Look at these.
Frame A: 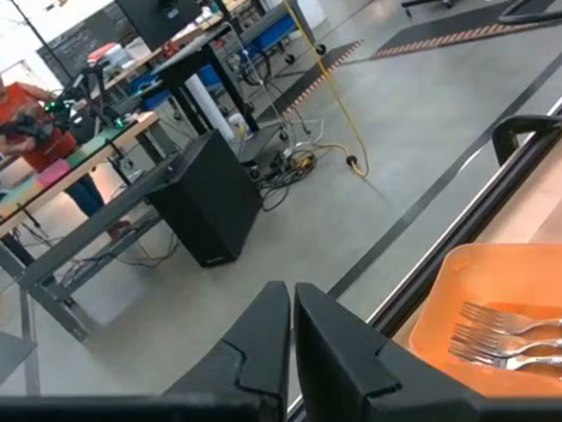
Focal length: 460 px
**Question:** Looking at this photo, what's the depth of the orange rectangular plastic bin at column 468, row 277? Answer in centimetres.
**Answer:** 43

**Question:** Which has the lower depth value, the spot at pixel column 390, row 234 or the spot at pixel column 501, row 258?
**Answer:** spot at pixel column 501, row 258

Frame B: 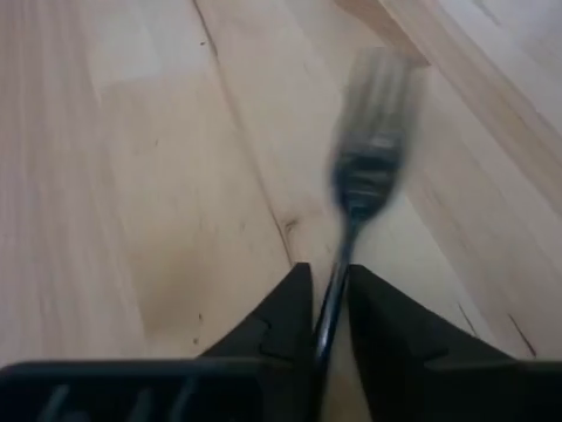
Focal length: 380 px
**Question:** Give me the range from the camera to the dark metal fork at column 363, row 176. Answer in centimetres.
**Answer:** 10

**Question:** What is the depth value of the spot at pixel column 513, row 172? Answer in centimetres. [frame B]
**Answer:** 11

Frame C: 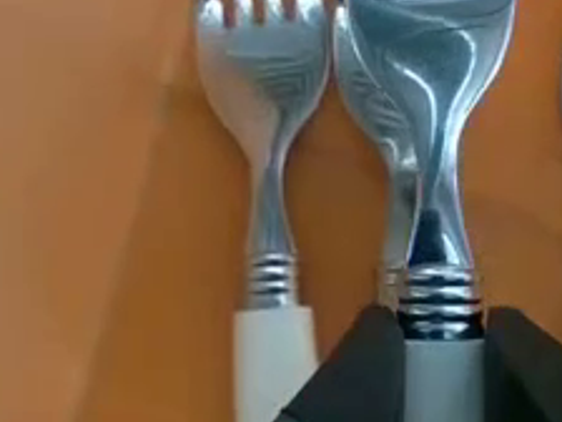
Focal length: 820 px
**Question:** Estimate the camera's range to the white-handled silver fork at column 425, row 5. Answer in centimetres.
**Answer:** 12

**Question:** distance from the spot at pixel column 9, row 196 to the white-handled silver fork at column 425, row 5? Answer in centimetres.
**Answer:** 9

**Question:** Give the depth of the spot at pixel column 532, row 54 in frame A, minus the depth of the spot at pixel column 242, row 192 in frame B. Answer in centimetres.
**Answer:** 262

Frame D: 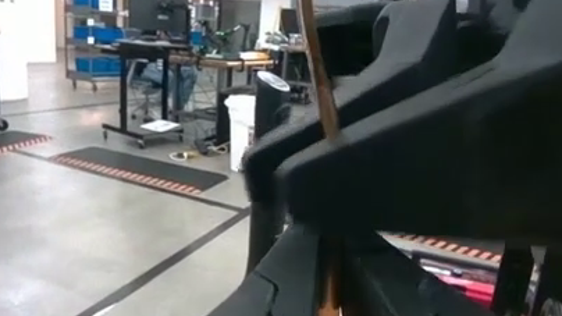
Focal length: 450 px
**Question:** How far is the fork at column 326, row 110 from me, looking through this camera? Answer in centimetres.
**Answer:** 9

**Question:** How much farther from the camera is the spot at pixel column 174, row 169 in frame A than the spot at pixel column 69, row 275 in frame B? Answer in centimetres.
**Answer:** 241

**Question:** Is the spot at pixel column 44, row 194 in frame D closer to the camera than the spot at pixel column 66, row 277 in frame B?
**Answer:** nope

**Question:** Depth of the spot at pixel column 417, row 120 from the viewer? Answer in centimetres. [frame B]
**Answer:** 11

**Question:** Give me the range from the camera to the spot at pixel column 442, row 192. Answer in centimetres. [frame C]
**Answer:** 11

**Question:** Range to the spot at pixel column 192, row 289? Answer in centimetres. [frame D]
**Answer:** 210

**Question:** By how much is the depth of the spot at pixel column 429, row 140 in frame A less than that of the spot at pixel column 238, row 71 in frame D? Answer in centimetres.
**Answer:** 229

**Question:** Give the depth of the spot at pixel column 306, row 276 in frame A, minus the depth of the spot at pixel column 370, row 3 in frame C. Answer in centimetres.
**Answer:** 205

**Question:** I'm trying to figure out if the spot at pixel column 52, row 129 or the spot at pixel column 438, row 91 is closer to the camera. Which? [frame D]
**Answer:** spot at pixel column 438, row 91

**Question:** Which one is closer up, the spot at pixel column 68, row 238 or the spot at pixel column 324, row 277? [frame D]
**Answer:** spot at pixel column 324, row 277

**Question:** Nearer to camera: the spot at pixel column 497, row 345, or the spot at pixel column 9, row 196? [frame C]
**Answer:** spot at pixel column 497, row 345

